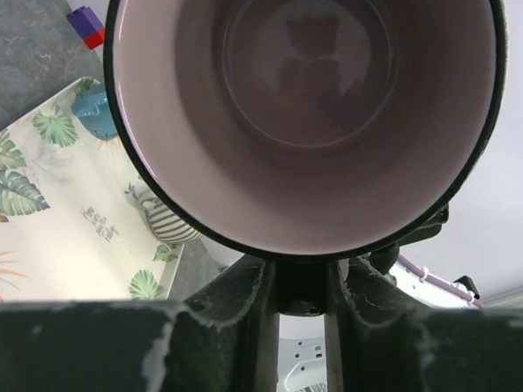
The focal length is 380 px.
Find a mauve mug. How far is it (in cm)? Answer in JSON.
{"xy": [304, 81], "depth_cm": 13.3}
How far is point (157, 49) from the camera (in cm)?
9.7
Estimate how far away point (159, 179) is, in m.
0.09
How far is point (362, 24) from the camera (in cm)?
12.6
